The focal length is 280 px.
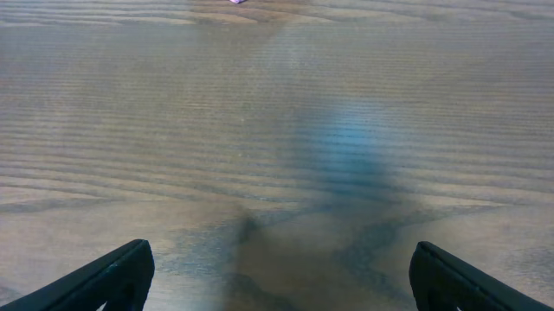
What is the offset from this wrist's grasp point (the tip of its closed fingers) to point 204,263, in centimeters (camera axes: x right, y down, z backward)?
(-4.5, 3.2, -7.7)

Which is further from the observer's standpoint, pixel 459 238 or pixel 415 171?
pixel 415 171

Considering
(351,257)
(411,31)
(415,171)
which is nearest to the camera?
(351,257)

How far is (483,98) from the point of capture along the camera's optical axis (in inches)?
8.60

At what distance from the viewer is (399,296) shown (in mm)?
159

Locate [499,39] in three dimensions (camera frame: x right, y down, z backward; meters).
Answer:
(0.196, -0.104, -0.247)

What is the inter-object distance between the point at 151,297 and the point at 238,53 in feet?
0.658

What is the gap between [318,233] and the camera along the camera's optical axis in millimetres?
177

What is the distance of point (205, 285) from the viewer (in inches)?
6.54

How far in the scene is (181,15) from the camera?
0.916ft

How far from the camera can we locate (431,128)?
0.208 meters

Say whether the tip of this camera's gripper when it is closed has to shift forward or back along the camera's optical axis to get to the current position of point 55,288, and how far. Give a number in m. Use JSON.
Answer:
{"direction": "back", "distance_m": 0.035}

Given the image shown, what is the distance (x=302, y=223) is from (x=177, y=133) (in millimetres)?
117

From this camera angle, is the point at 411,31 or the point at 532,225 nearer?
the point at 532,225

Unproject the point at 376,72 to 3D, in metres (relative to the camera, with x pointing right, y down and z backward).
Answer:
(0.082, -0.071, -0.236)

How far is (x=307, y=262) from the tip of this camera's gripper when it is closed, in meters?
0.082

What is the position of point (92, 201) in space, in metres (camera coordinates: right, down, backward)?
(-0.130, 0.032, -0.193)

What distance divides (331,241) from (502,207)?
0.113 m

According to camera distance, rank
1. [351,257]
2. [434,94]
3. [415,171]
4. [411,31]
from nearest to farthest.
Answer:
[351,257], [415,171], [434,94], [411,31]

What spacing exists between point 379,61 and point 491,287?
8.37 inches

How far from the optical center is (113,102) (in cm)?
23.2

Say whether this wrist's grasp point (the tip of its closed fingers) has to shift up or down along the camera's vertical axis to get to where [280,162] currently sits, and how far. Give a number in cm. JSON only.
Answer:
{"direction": "up", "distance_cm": 2.9}

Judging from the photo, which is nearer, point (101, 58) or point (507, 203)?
point (507, 203)

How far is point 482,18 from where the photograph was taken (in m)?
0.260

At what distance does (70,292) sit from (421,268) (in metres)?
0.095

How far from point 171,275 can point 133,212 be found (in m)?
0.051

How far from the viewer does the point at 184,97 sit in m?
0.231
